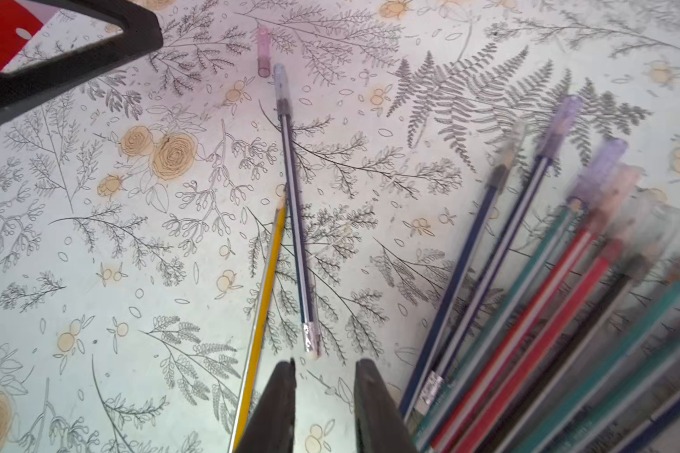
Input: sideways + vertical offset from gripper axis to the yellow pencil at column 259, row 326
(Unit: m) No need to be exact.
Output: left by 0.04m; down by 0.06m
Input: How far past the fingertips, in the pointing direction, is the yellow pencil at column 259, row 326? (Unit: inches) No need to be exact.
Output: about 3in
